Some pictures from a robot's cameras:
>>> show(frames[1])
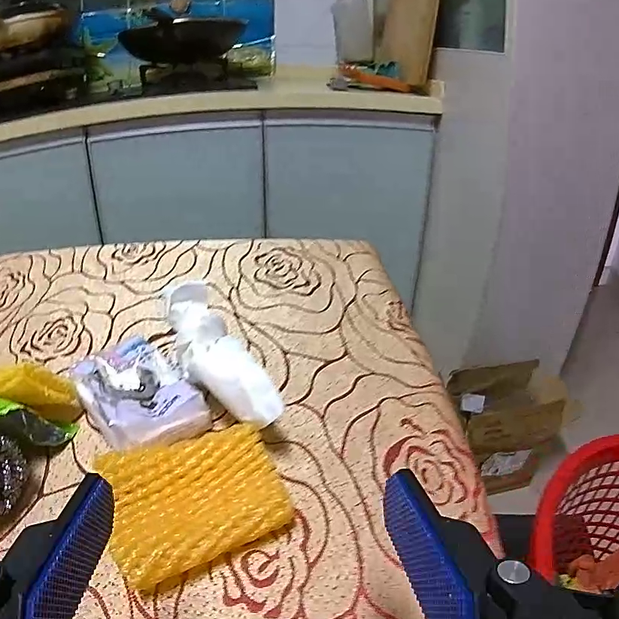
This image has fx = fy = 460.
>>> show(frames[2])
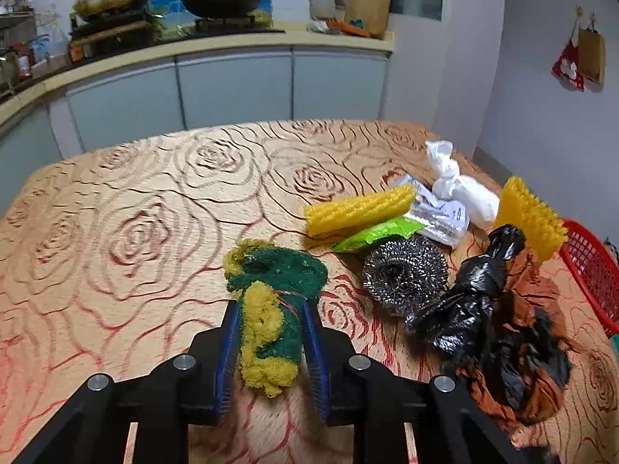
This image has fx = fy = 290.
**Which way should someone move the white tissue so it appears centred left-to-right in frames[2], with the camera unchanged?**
Left

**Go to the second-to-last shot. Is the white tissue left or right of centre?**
Left

